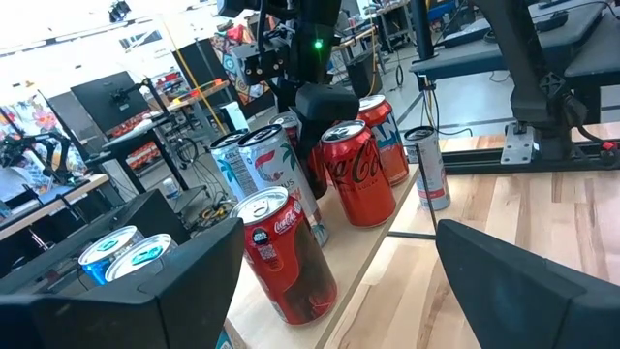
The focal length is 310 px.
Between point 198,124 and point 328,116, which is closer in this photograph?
point 328,116

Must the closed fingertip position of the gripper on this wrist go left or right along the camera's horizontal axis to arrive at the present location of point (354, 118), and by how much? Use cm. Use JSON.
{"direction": "right", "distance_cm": 3.4}

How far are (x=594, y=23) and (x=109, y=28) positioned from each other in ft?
18.266

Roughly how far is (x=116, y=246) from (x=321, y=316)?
0.194m

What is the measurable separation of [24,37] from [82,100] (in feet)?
8.125

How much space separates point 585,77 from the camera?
0.736 m

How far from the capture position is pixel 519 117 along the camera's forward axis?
554 millimetres

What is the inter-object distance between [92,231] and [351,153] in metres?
2.540

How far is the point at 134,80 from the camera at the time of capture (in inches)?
120.76

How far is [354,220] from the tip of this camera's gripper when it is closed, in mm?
296

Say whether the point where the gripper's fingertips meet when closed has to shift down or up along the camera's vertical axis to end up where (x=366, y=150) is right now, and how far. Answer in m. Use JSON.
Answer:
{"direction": "up", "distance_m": 0.049}

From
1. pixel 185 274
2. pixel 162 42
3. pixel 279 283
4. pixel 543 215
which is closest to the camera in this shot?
pixel 185 274

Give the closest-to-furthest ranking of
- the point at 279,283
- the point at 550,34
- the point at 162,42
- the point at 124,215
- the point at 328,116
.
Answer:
the point at 279,283
the point at 328,116
the point at 550,34
the point at 124,215
the point at 162,42

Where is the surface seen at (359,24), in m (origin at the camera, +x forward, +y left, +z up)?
(5.094, -0.767, 2.490)

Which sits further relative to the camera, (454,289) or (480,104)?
(480,104)

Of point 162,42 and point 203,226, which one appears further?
point 162,42

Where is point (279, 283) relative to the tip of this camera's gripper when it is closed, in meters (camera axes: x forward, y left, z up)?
(0.157, 0.038, -0.071)

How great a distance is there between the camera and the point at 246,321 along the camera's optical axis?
0.329 m

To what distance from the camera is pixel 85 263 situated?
0.878 feet

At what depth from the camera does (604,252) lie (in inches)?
15.95

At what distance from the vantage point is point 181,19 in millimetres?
5167

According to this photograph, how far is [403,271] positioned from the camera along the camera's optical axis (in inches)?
19.87

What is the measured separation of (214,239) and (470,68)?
1.054m

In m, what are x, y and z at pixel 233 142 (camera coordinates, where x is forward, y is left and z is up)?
(0.373, 0.094, 0.042)

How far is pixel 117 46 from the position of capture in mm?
4640

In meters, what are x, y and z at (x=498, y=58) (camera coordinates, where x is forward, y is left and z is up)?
(0.874, -0.522, 0.334)

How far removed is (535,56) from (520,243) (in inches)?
11.46
